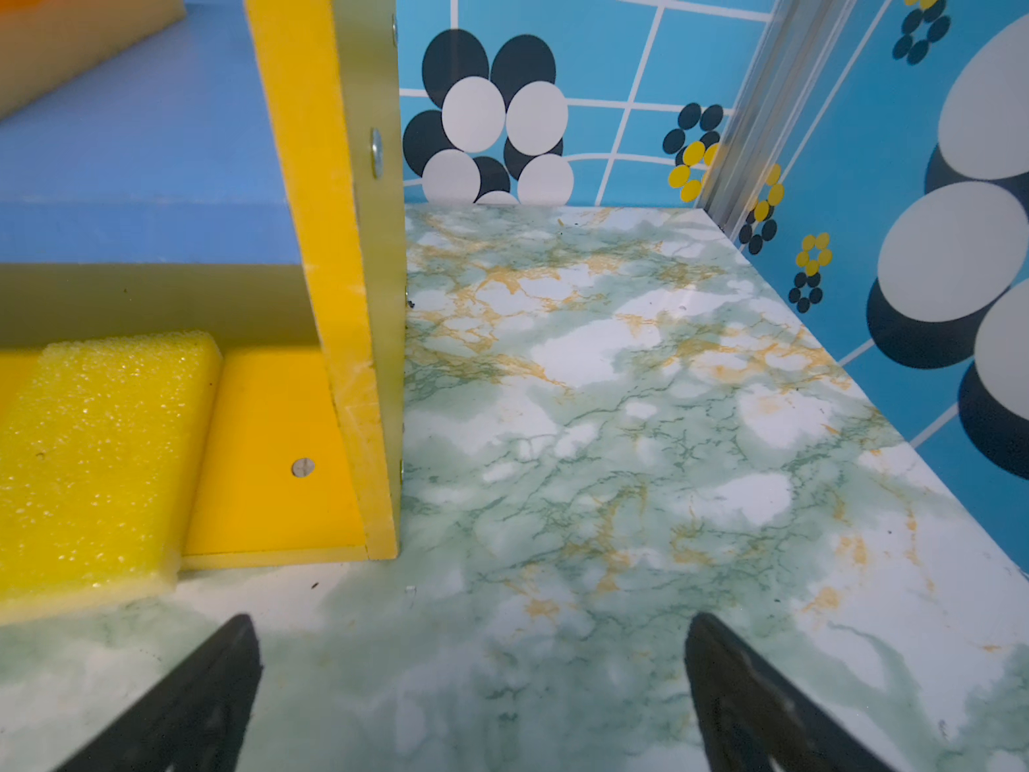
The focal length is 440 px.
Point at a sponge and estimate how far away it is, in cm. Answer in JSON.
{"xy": [60, 534], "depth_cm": 15.1}
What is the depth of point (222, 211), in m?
0.09
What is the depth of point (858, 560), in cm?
20.6
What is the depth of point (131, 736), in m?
0.07
